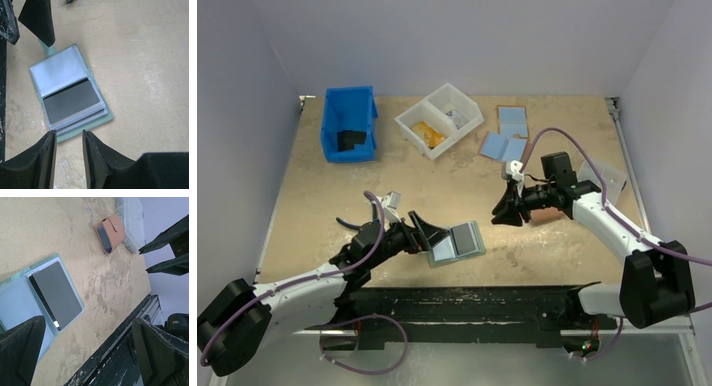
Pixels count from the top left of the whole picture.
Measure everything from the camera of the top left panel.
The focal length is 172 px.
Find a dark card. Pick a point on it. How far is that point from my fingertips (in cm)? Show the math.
Where the fingertips would meet: at (69, 138), depth: about 14.6 cm
Dark card: at (71, 101), depth: about 27.8 cm
Ahead = object depth - fingertip depth = 27.8 - 14.6 = 13.2 cm
Right of the fingertips: about 0.2 cm
Down from the fingertips: about -2.7 cm
Straight-line distance = sqrt(ahead^2 + right^2 + down^2) = sqrt(13.2^2 + 0.2^2 + (-2.7)^2) = 13.5 cm
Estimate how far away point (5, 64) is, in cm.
36.7
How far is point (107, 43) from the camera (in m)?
0.329
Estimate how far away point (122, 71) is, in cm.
30.1
